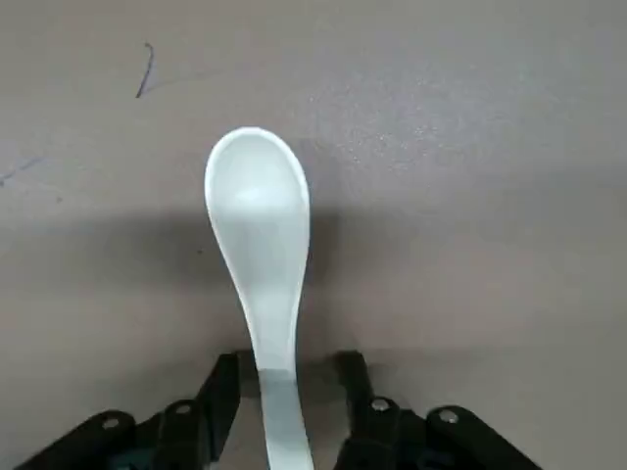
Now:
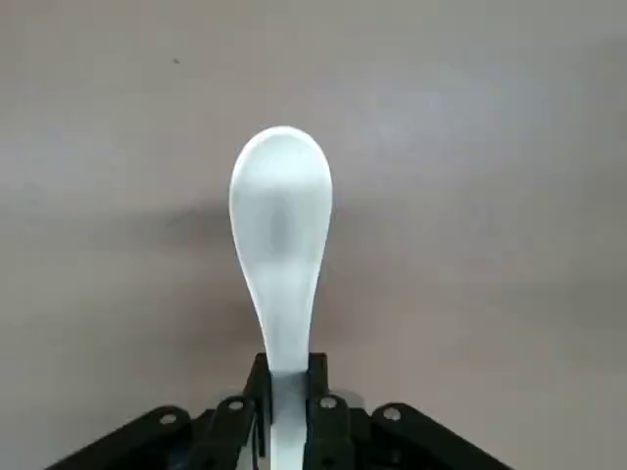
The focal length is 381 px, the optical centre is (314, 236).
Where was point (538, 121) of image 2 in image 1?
out of view
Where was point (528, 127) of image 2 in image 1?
out of view
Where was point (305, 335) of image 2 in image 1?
moved
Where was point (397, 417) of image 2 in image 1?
on the gripper
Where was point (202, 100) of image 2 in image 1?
out of view
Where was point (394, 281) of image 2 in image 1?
[403, 307]
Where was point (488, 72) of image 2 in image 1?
out of view
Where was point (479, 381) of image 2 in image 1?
out of view
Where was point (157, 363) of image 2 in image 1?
out of view
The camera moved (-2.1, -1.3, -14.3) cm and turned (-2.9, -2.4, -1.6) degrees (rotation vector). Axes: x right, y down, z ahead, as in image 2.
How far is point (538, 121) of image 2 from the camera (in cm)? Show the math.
Match in image 1: out of view, so can't triangulate
Depth by eye ~ 26.6 cm
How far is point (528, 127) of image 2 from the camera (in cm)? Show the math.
Match in image 1: out of view, so can't triangulate
Depth by eye ~ 26.7 cm
